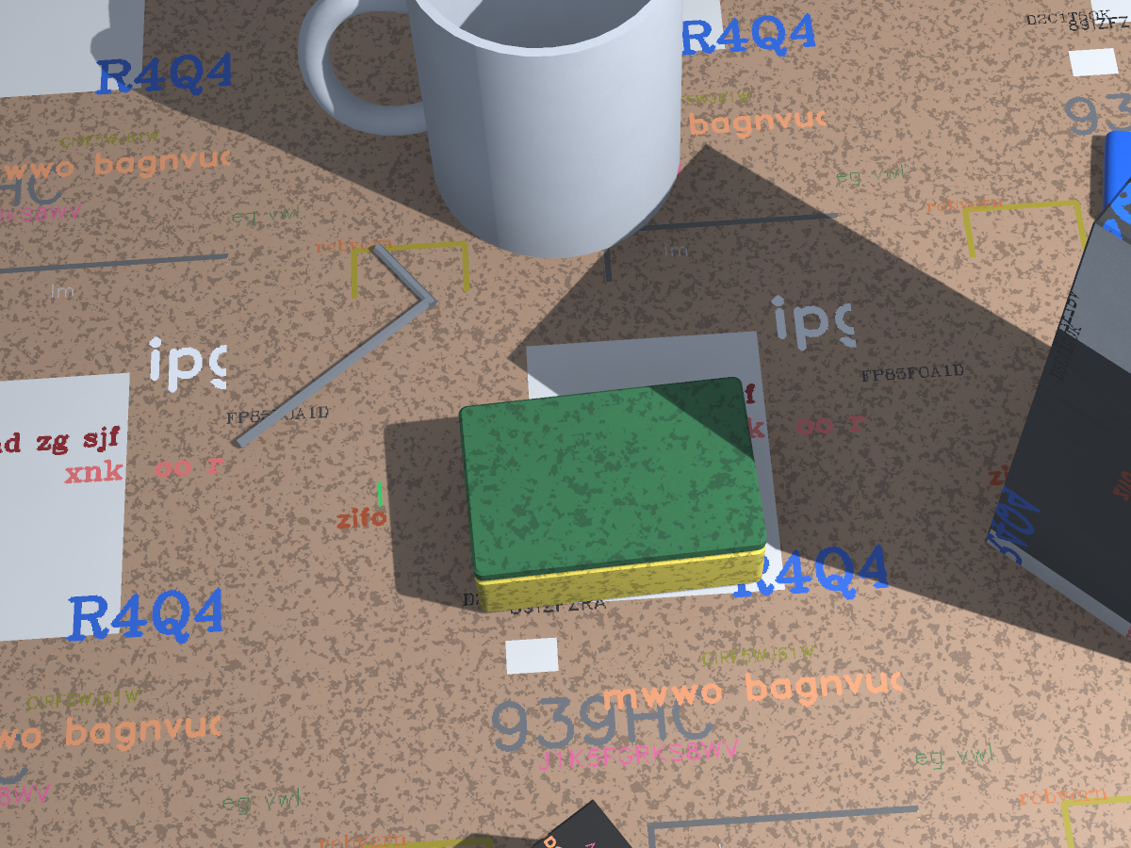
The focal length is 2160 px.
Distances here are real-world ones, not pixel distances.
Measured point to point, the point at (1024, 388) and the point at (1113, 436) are 12.3 centimeters apart.
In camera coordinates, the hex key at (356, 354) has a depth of 70.1 centimeters.
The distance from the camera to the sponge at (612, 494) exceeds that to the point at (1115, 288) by 12.7 centimeters.
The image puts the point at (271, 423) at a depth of 69.2 centimeters.
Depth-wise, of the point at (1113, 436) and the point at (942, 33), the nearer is the point at (1113, 436).
